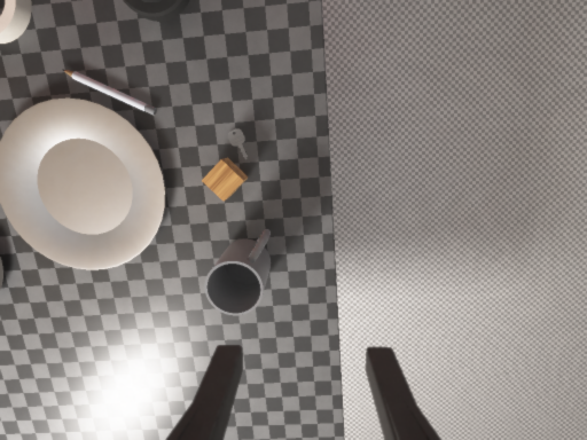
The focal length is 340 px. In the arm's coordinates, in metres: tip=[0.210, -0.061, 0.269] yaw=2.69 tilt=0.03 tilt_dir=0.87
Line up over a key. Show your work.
Key: at (237, 140)
Where the gripper would land: (305, 193)
Error right in the picture ~ -0.090 m
Error up in the picture ~ 0.070 m
Picture right, in the arm's axes = (cos(yaw), sin(yaw)) = (cos(2.69), sin(2.69)) = (-0.900, 0.436)
Picture up, in the arm's axes = (-sin(yaw), cos(yaw)) = (-0.436, -0.900)
Move = error right * picture right + error up * picture up = -0.090 * (-0.900, 0.436) + 0.070 * (-0.436, -0.900) = (0.050, -0.102) m
New position = tip + move = (0.210, -0.061) + (0.050, -0.102) = (0.260, -0.163) m
Distance to move = sqrt(0.050**2 + (-0.102)**2) = 0.114 m
Lined up to begin with (within 0.02 m)? 0.114 >= 0.02, so no
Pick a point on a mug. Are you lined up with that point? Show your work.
Mug: at (236, 280)
Where the gripper would land: (305, 193)
Error right in the picture ~ -0.099 m
Error up in the picture ~ -0.128 m
Picture right, in the arm's axes = (cos(yaw), sin(yaw)) = (cos(2.69), sin(2.69)) = (-0.900, 0.436)
Picture up, in the arm's axes = (-sin(yaw), cos(yaw)) = (-0.436, -0.900)
Move = error right * picture right + error up * picture up = -0.099 * (-0.900, 0.436) + (-0.128) * (-0.436, -0.900) = (0.145, 0.072) m
New position = tip + move = (0.210, -0.061) + (0.145, 0.072) = (0.355, 0.011) m
Distance to move = sqrt(0.145**2 + 0.072**2) = 0.162 m
Lined up (within 0.02 m)? 0.162 >= 0.02, so no
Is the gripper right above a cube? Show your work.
Cube: at (225, 179)
Where the gripper would land: (305, 193)
Error right in the picture ~ -0.101 m
Error up in the picture ~ 0.023 m
Picture right, in the arm's axes = (cos(yaw), sin(yaw)) = (cos(2.69), sin(2.69)) = (-0.900, 0.436)
Picture up, in the arm's axes = (-sin(yaw), cos(yaw)) = (-0.436, -0.900)
Move = error right * picture right + error up * picture up = -0.101 * (-0.900, 0.436) + 0.023 * (-0.436, -0.900) = (0.081, -0.065) m
New position = tip + move = (0.210, -0.061) + (0.081, -0.065) = (0.291, -0.126) m
Distance to move = sqrt(0.081**2 + (-0.065)**2) = 0.104 m
Lined up (within 0.02 m)? 0.104 >= 0.02, so no
